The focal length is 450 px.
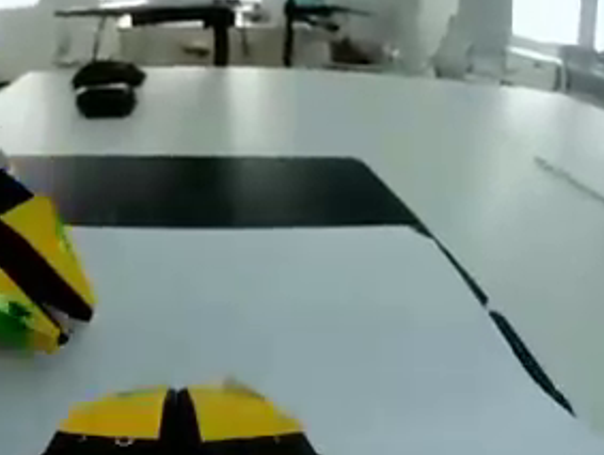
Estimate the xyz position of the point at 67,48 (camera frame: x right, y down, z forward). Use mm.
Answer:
(-2174, -1710, 3621)

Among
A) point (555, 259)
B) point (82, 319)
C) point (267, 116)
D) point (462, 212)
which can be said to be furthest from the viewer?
point (267, 116)

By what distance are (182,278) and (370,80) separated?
0.666 meters

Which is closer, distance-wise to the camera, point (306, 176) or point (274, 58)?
point (306, 176)

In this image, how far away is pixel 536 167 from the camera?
401 millimetres

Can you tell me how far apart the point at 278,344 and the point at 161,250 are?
80 millimetres

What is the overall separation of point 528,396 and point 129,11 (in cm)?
83.3

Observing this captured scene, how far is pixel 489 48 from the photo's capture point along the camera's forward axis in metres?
4.086

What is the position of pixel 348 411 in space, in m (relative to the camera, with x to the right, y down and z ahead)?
(0.018, 0.058, 0.136)

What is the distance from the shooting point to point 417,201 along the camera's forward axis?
11.69 inches

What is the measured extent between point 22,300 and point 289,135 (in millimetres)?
312

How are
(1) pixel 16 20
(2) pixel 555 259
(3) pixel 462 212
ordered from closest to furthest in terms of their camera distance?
(2) pixel 555 259, (3) pixel 462 212, (1) pixel 16 20

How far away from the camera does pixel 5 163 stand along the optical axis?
0.155 metres

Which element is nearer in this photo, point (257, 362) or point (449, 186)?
point (257, 362)

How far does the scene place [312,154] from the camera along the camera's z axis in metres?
0.360

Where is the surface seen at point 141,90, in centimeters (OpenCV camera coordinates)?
(-20.2, -17.6, 53.5)

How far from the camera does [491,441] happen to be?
126mm

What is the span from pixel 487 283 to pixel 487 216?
8.5cm

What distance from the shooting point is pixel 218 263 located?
0.204 m

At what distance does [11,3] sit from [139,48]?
2.270 m

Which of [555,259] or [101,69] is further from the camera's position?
[101,69]

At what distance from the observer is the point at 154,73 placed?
66.6 cm

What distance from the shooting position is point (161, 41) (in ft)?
8.453
